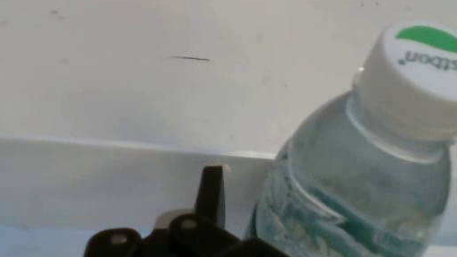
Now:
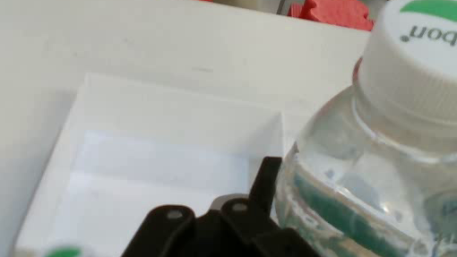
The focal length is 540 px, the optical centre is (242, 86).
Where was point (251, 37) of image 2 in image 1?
out of view
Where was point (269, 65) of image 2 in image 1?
[299, 39]
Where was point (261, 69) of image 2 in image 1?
[287, 47]
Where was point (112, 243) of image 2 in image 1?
out of view
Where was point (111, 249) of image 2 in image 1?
out of view
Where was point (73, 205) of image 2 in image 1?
out of view
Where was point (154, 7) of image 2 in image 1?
out of view
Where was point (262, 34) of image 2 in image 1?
out of view
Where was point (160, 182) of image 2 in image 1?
out of view
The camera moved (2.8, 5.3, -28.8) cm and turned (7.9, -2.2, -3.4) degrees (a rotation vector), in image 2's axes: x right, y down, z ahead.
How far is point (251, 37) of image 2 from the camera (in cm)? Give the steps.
In image 1: out of view, so can't triangulate
Estimated depth ≈ 76.8 cm
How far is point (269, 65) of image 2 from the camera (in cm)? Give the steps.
In image 1: (299, 39)
Lens distortion: small
Corrected for the turn = (299, 39) rotated by (-7.9, 2.2, 3.4) degrees = (320, 118)
Shift in y = 118 - 65 = 53 px
Pixels from centre = 118 - 86 = 32 px
Depth = (focal length · move down - pixels from centre · move ahead) / shift = (540 · 5.3 - 32 · (-28.8)) / 53 = (2862 - (-921.6)) / 53 = 3783.6 / 53 = 71.4 cm
